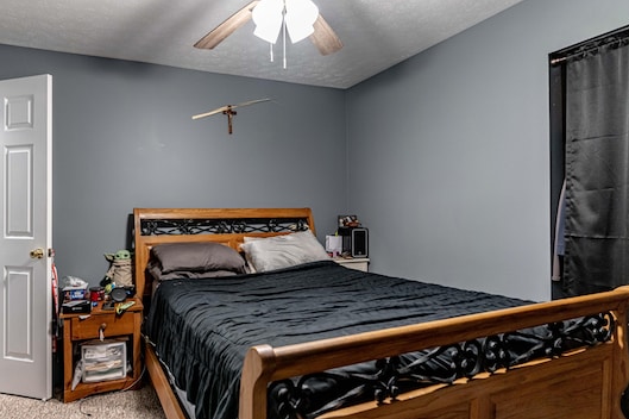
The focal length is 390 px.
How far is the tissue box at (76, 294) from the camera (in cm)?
272.3
